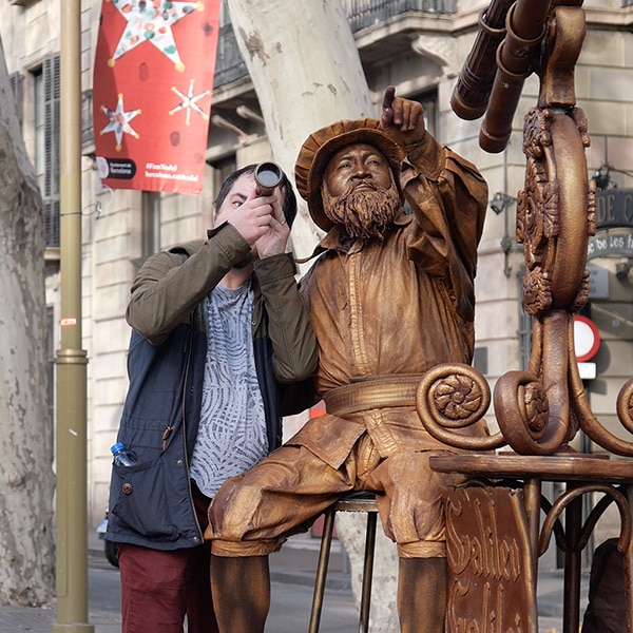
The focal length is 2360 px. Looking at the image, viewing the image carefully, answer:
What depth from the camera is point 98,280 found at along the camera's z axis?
39.3m

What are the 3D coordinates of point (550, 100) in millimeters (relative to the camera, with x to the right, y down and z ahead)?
(509, -470, 5137)

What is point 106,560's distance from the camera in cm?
2803

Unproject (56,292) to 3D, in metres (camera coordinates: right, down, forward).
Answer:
(-4.67, -0.43, 42.36)

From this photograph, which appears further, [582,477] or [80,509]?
[80,509]

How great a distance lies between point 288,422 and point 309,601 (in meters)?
9.99

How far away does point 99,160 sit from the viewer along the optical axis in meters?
17.8

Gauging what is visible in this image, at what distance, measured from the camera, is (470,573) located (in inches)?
211

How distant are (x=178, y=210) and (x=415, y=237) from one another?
29333 millimetres

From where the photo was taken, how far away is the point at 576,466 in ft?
15.5

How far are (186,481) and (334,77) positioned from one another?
13.1 feet

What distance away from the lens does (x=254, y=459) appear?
6.72 m

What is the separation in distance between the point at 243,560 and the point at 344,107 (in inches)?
172

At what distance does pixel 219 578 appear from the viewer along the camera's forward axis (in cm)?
603

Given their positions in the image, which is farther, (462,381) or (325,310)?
(325,310)

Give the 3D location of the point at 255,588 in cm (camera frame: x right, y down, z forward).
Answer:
(-16, 70, 604)

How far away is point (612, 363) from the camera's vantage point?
24979mm

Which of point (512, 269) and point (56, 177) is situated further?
point (56, 177)

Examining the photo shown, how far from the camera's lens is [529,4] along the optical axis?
4.89 metres

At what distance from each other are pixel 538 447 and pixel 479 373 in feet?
1.18

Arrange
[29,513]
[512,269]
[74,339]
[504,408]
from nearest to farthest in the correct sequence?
[504,408] → [74,339] → [29,513] → [512,269]

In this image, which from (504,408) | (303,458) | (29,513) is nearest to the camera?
(504,408)

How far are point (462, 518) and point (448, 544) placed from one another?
25 cm
